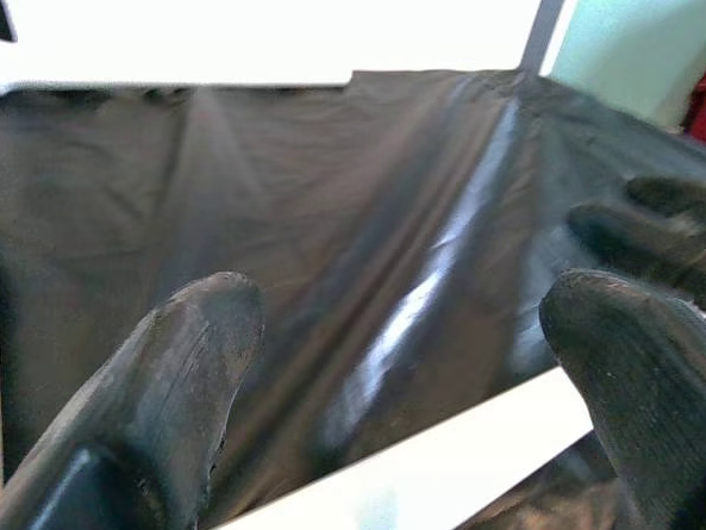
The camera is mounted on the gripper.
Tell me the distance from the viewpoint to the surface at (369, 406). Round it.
That's 10 inches.
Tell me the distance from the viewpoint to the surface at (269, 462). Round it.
That's 9 inches.
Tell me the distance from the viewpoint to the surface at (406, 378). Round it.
That's 11 inches.
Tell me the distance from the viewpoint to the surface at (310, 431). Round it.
That's 9 inches.
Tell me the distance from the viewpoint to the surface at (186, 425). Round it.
That's 3 inches.
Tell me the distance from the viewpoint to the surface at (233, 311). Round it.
That's 3 inches.
